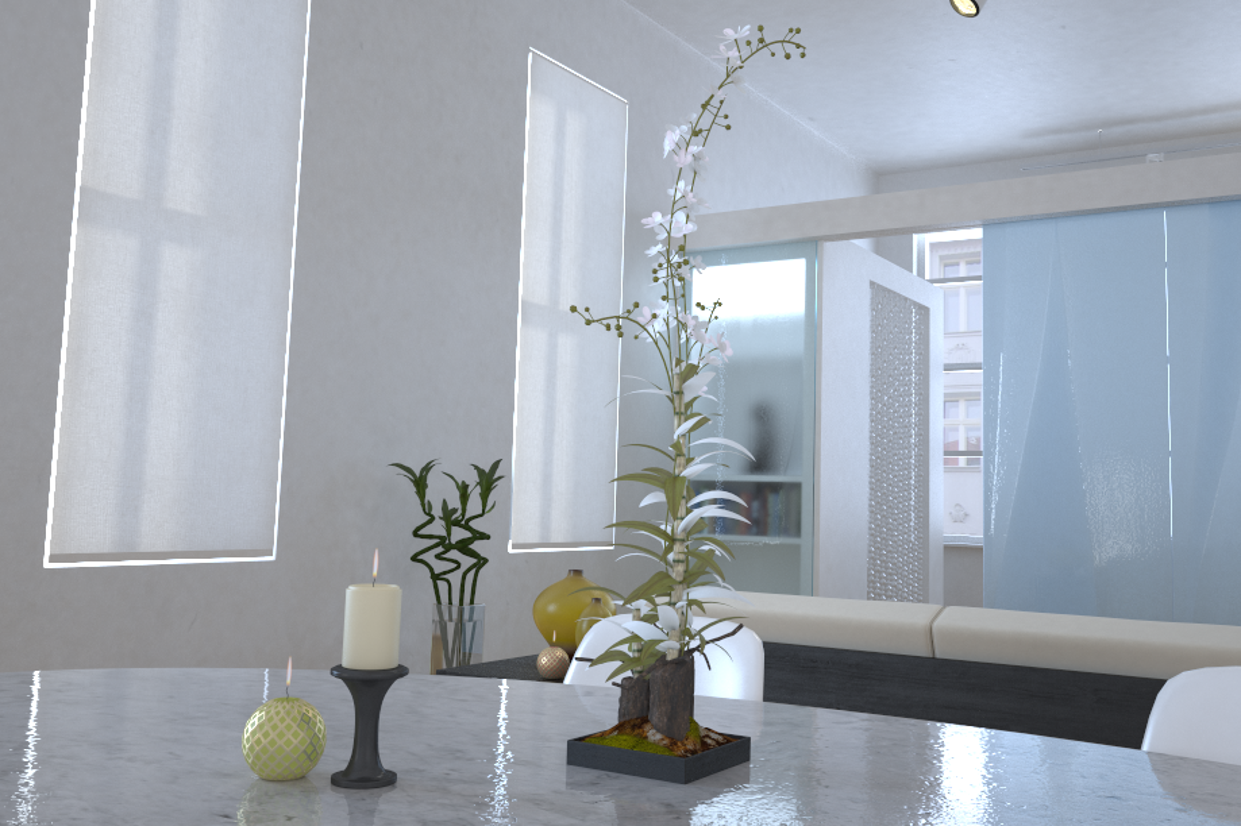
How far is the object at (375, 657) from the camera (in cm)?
91.9
